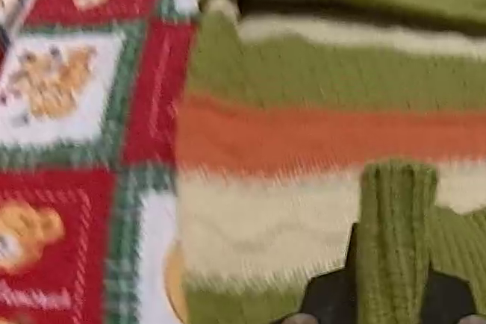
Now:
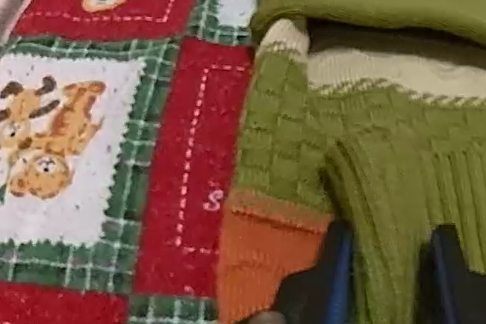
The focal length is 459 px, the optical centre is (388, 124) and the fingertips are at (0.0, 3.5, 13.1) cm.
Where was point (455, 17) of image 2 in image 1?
out of view
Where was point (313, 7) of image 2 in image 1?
out of view
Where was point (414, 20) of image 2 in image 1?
out of view
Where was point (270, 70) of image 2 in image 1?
[209, 27]
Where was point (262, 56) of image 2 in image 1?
[206, 24]
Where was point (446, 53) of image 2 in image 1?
[343, 15]
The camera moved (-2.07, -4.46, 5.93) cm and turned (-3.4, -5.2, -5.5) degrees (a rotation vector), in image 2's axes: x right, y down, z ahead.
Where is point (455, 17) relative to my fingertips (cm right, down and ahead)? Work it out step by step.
In image 1: out of view, so can't triangulate
Depth by eye ~ 18.3 cm
Right of the camera ~ 2.8 cm
Down from the camera ~ -4.4 cm
From the fingertips = (right, down, depth) - fingertips = (2.8, -4.4, 18.3) - (0.0, 3.5, 13.1) = (2.8, -7.9, 5.2) cm
Would the fingertips close on that exact spot? no
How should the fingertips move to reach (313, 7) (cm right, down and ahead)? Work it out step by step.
In image 1: out of view, so can't triangulate
Depth by eye ~ 16.6 cm
Right of the camera ~ -2.8 cm
Down from the camera ~ -4.4 cm
From the fingertips = (right, down, depth) - fingertips = (-2.8, -4.4, 16.6) - (0.0, 3.5, 13.1) = (-2.8, -7.9, 3.5) cm
Would the fingertips close on that exact spot? no
